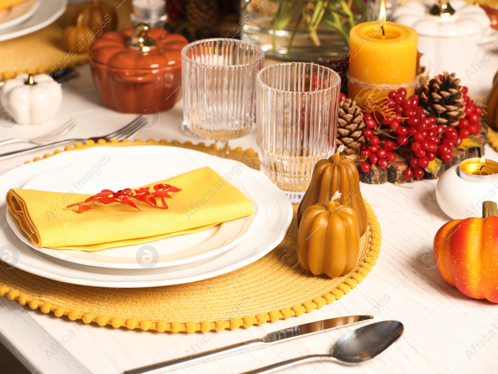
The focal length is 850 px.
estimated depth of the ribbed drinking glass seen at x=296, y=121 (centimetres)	73
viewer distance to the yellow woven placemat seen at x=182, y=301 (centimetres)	66
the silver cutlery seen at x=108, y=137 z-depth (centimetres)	90
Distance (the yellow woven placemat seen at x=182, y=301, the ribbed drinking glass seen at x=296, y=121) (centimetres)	19
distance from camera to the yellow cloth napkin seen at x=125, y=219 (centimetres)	67
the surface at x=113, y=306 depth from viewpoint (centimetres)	65
